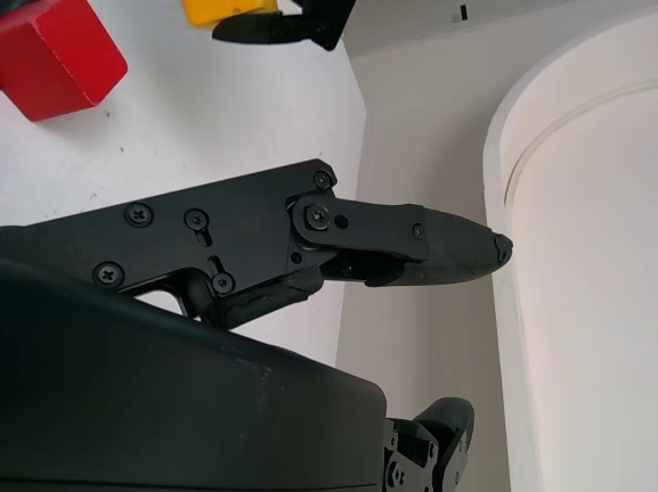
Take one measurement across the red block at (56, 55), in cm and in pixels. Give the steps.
True size: about 6.8 cm
Opposite edges: (3, 90), (102, 26)
Size in the image = sqrt((102 - 3)^2 + (90 - 26)^2) = 118 px
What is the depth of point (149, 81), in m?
0.374
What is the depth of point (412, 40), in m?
1.145
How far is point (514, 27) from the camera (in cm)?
101.9
